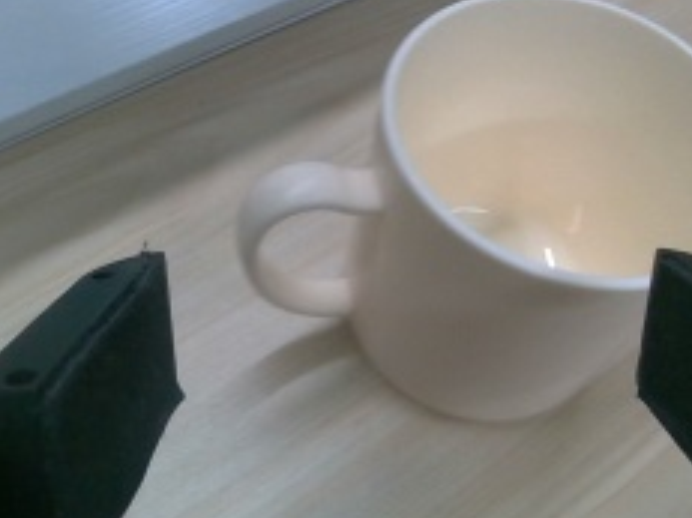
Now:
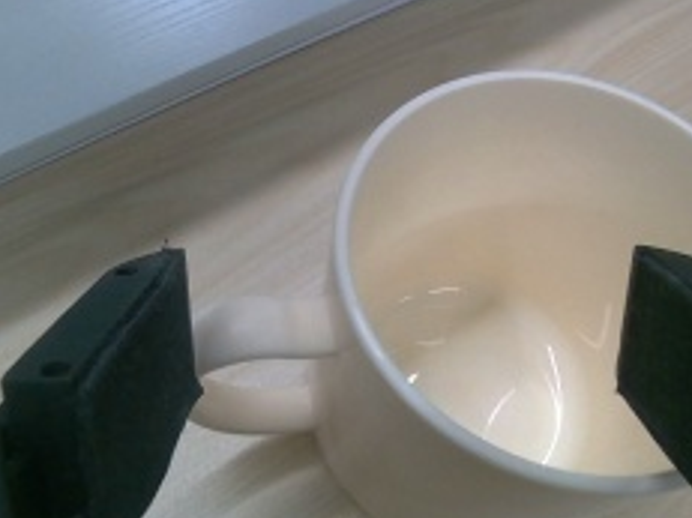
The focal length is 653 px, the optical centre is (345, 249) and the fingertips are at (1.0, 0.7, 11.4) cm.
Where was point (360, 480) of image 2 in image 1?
[395, 361]
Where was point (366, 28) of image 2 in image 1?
out of view
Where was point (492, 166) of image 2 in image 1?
[506, 83]
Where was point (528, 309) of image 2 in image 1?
[543, 218]
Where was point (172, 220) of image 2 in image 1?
[216, 153]
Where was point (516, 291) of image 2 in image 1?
[531, 204]
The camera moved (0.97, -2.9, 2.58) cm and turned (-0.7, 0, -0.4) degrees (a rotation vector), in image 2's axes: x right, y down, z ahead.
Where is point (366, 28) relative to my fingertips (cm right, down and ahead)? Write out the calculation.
Match in image 1: out of view, so can't triangulate
Estimated depth ≈ 26.2 cm
Right of the camera = (x - centre x) * depth / focal length = (366 - 345) * 26.2 / 653 = 0.8 cm
Down from the camera = (y - centre y) * depth / focal length = (28 - 249) * 26.2 / 653 = -8.9 cm
From the fingertips = (right, down, depth) - fingertips = (0.8, -8.9, 26.2) - (1.0, 0.7, 11.4) = (-0.2, -9.6, 14.8) cm
Between the fingers? no
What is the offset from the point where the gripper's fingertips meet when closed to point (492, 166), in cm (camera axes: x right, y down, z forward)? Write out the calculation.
Match in image 1: (506, 83)
Lens distortion: small
With the camera's turn undone = (506, 83) rotated by (0.7, 0, 0.4) degrees = (508, 76)
Disparity in y = 76 - 166 = -90 px
Pixels from centre = 76 - 249 = -173 px
Depth = (focal length * move down - pixels from centre * move ahead) / disparity = (653 * (-2.9) - (-173) * 2.58) / (-90) = (-1893.7 - (-446.34)) / (-90) = -1447.36 / (-90) = 16.1 cm
Right of the camera = (x - centre x) * depth / focal length = (492 - 345) * 16.1 / 653 = 3.6 cm
Down from the camera = (y - centre y) * depth / focal length = (166 - 249) * 16.1 / 653 = -2.0 cm
From the fingertips = (right, down, depth) - fingertips = (3.6, -2.0, 16.1) - (1.0, 0.7, 11.4) = (2.6, -2.7, 4.7) cm
Between the fingers? no
